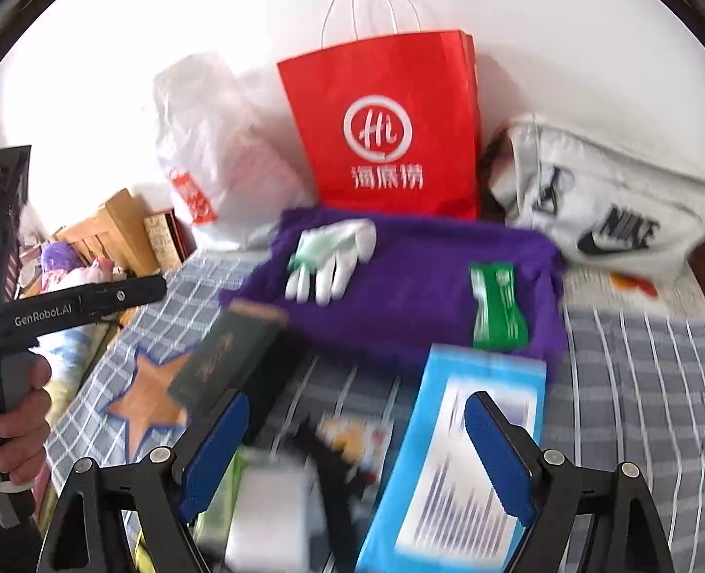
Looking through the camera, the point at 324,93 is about 31.6cm away.
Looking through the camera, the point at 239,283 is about 41.9cm away.
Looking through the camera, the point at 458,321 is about 28.7cm away.
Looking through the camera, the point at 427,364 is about 20.2cm away.
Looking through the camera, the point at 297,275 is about 37.1cm away.
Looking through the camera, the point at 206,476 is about 6.5cm away.
